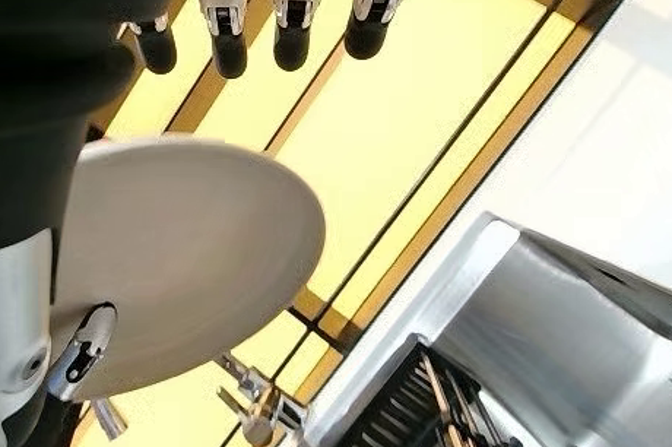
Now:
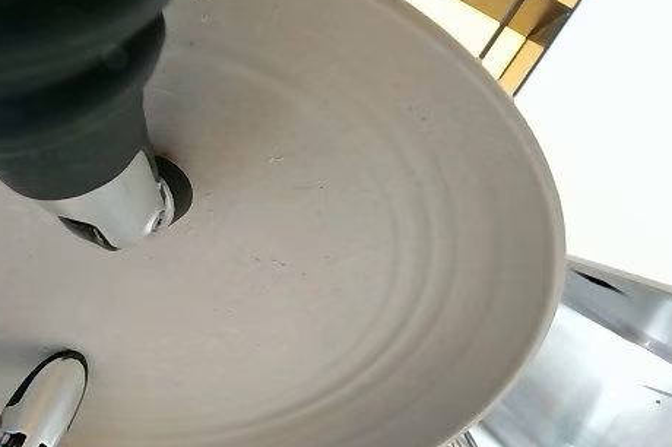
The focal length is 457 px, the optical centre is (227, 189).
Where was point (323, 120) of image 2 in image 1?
moved
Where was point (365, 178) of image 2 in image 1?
moved
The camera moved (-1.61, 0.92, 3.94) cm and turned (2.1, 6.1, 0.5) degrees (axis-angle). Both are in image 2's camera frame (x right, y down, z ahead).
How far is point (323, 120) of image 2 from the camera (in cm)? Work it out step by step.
Same point in image 1: it moved, so can't triangulate
Depth ≈ 11.6 cm
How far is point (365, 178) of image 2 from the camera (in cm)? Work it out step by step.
Same point in image 1: it moved, so can't triangulate
Depth ≈ 12.7 cm
